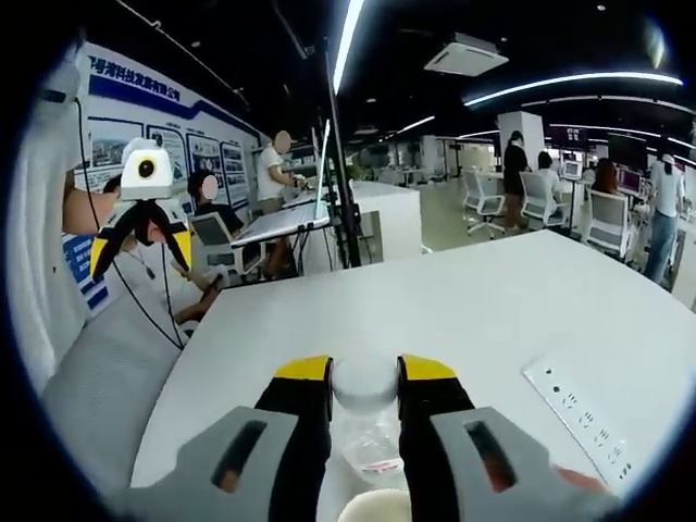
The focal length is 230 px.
> What depth does the camera see the bottle cap at (x=364, y=381) at? Measure in cm. Roughly is fine. Digits only.
9
> What distance is the spot at pixel (x=223, y=162) from the camera at? Measure in cm. Roughly is fine. Digits only.
287
> is the camera less than 67 centimetres away from the spot at pixel (x=427, y=347)
yes
